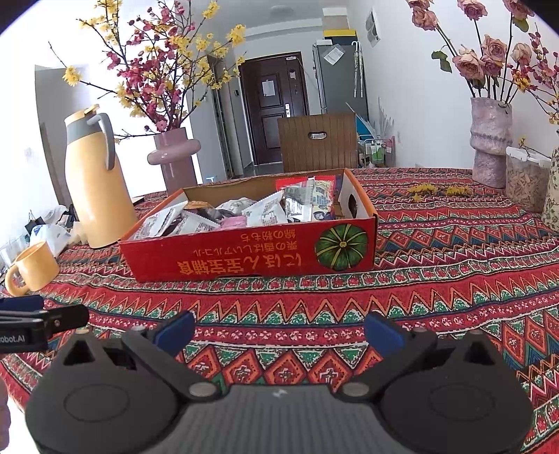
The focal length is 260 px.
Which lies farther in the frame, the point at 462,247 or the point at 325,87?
the point at 325,87

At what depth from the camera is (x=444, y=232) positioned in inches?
13.40

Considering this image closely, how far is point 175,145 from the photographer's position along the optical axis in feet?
1.901

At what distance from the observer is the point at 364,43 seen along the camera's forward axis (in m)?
2.003

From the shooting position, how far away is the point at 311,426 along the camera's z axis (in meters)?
0.044

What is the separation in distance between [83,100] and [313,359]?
404.0 centimetres

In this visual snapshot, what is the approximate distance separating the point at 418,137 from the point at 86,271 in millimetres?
1700

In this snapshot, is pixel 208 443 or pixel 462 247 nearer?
pixel 208 443

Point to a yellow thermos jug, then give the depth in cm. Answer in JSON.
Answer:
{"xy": [98, 178], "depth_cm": 42.4}

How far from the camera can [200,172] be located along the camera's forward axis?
280.5 centimetres

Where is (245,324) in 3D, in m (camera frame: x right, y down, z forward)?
(-0.034, 0.071, 0.246)

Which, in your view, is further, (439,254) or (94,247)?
(94,247)

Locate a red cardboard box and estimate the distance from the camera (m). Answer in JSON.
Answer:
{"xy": [245, 255], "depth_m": 0.290}

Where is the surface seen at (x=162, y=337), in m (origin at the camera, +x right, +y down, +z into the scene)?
(-0.046, 0.034, 0.091)

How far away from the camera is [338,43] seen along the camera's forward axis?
228.3cm

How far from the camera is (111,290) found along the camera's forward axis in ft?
1.066

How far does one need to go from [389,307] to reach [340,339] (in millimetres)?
63

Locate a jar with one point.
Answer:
[526, 180]

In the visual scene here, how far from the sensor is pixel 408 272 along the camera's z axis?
0.278 metres

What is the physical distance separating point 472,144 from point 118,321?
84.9 cm
